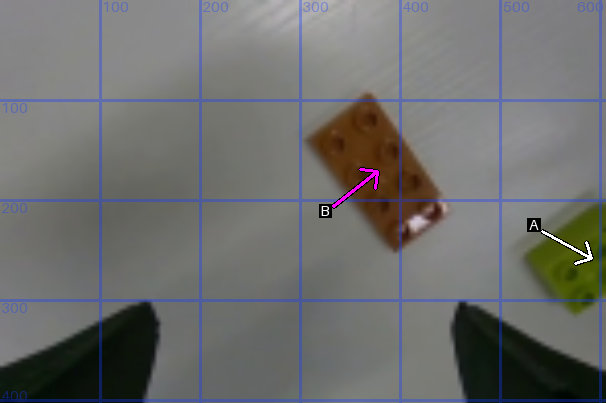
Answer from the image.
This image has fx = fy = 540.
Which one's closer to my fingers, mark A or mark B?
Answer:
mark B
